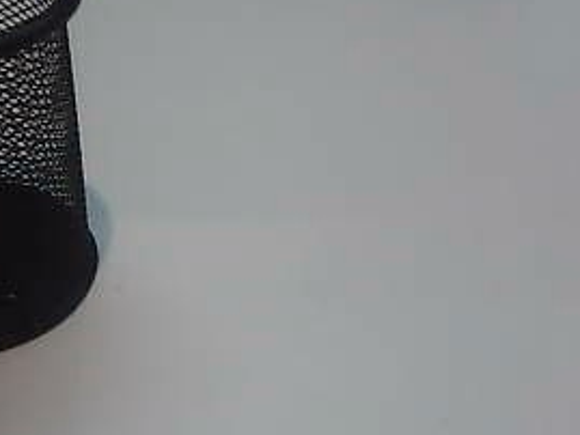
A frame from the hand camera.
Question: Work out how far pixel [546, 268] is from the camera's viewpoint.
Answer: About 0.333 metres.

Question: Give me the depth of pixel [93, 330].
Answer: About 0.294 metres.

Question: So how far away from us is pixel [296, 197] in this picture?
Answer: About 0.357 metres.

